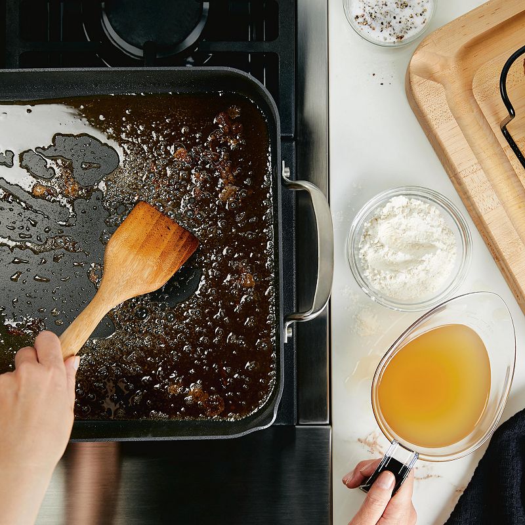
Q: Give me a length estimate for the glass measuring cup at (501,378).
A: 19.3 cm.
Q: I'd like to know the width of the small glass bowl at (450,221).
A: 11.2 cm.
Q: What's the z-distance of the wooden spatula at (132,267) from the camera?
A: 72.1 cm.
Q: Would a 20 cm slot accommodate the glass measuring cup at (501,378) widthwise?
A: Yes.
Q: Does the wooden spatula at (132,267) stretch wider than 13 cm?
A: No.
